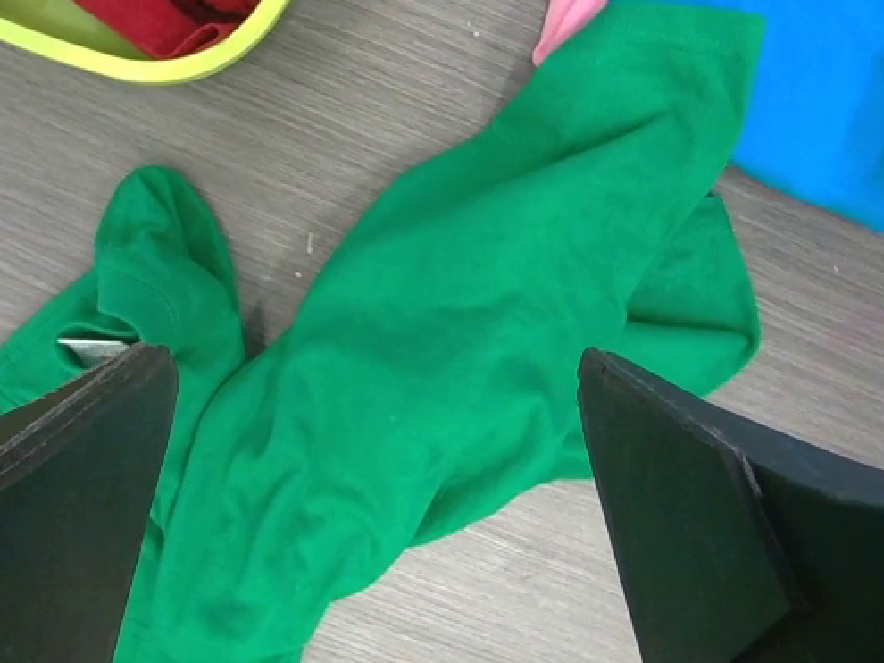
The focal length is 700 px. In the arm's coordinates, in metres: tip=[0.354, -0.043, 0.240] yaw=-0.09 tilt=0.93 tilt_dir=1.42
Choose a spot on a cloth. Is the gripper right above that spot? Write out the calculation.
Cloth: at (411, 404)
Going straight down, the gripper lands at: (348, 339)
Gap right in the image ~ 0.029 m
Gap up in the image ~ -0.030 m
Image right, in the arm's axes = (cos(yaw), sin(yaw)) = (cos(-0.09), sin(-0.09)) = (0.996, -0.090)
Image up, in the arm's axes = (-sin(yaw), cos(yaw)) = (0.090, 0.996)
Move = gap right * image right + gap up * image up = 0.029 * (0.996, -0.090) + (-0.030) * (0.090, 0.996) = (0.026, -0.032) m
Target = tip + move = (0.354, -0.043) + (0.026, -0.032) = (0.380, -0.075) m
Distance to move = sqrt(0.026**2 + (-0.032)**2) = 0.041 m
Lined up (within 0.02 m)? 0.041 >= 0.02, so no
